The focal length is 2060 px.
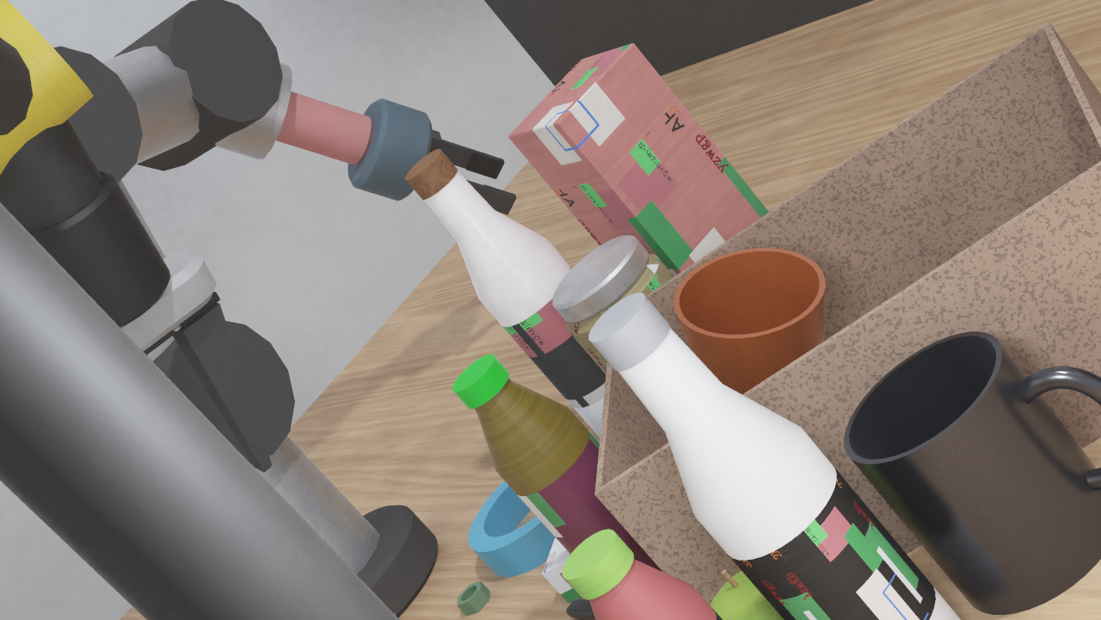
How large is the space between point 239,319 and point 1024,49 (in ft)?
8.343

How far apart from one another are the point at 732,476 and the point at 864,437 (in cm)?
11.7

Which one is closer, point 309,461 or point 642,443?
point 642,443

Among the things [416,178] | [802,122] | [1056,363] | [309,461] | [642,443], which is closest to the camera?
[1056,363]

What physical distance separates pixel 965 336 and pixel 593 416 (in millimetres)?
453

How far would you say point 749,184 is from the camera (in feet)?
5.275

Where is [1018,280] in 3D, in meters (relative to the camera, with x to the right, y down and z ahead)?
(0.219, -0.014, 0.962)

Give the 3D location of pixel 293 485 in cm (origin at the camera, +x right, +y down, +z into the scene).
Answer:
(-17.5, 11.9, 139.9)

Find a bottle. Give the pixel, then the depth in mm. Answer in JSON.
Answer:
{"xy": [765, 485], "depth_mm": 860}

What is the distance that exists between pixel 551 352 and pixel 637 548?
0.228 metres

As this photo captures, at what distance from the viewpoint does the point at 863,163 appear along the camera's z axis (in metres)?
1.150

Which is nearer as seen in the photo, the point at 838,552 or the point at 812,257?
the point at 838,552

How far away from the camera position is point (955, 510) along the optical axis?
90.4cm

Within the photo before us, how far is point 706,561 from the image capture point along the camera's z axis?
3.413 feet

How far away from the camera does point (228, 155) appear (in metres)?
3.523

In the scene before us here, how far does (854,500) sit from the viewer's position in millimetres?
886

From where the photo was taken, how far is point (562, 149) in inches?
49.81

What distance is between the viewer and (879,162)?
3.771 feet
